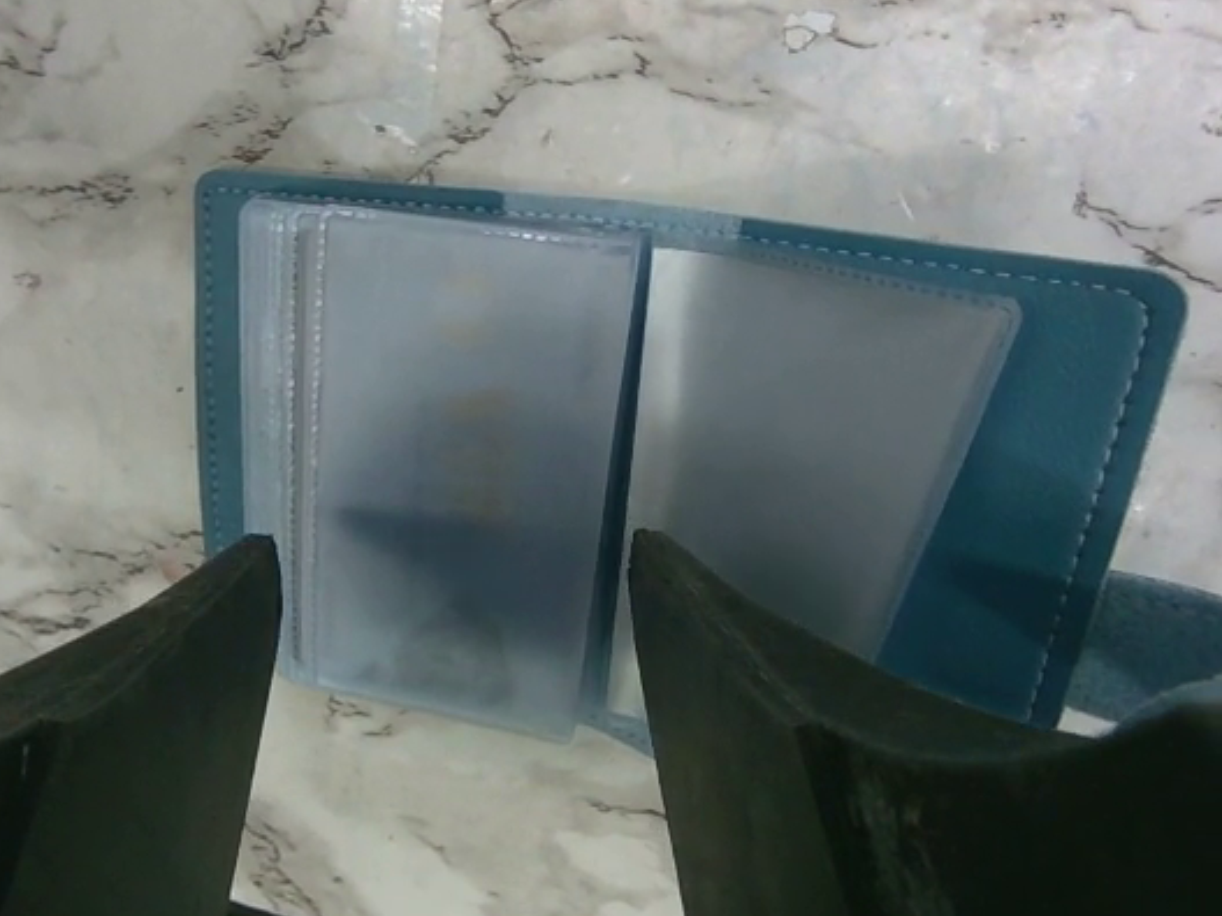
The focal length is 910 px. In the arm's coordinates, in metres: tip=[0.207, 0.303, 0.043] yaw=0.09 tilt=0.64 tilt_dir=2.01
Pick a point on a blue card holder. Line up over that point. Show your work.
Blue card holder: at (1088, 409)
Going straight down, the gripper lands at: (472, 527)
Offset right in the image ≈ 0.099 m
Offset up in the image ≈ 0.023 m
Image right, in the arm's axes = (cos(yaw), sin(yaw)) = (cos(0.09), sin(0.09)) = (0.996, 0.090)
Image up, in the arm's axes = (-sin(yaw), cos(yaw)) = (-0.090, 0.996)
Move = offset right * image right + offset up * image up = 0.099 * (0.996, 0.090) + 0.023 * (-0.090, 0.996) = (0.097, 0.032) m
Goal = tip + move = (0.207, 0.303) + (0.097, 0.032) = (0.304, 0.335) m
Length of the move = sqrt(0.097^2 + 0.032^2) = 0.102 m
Already lined up (within 0.02 m)? 0.102 >= 0.02, so no
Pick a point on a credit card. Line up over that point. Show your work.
Credit card: at (448, 476)
Going straight down, the gripper lands at: (472, 527)
Offset right in the image ≈ -0.004 m
Offset up in the image ≈ 0.009 m
Image right, in the arm's axes = (cos(yaw), sin(yaw)) = (cos(0.09), sin(0.09)) = (0.996, 0.090)
Image up, in the arm's axes = (-sin(yaw), cos(yaw)) = (-0.090, 0.996)
Move = offset right * image right + offset up * image up = -0.004 * (0.996, 0.090) + 0.009 * (-0.090, 0.996) = (-0.005, 0.009) m
Goal = tip + move = (0.207, 0.303) + (-0.005, 0.009) = (0.202, 0.312) m
Length of the move = sqrt((-0.005)^2 + 0.009^2) = 0.010 m
Already lined up (within 0.02 m)? 0.010 < 0.02, so yes
